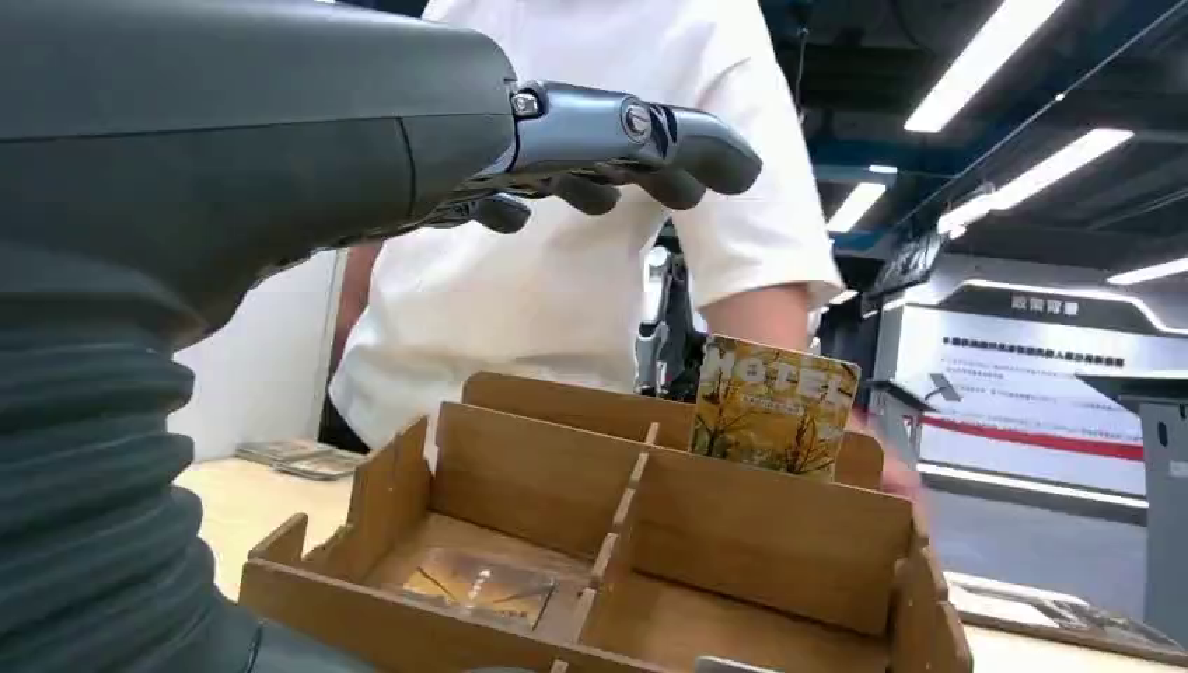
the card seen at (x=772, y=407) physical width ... 5 cm
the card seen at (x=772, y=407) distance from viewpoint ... 22 cm
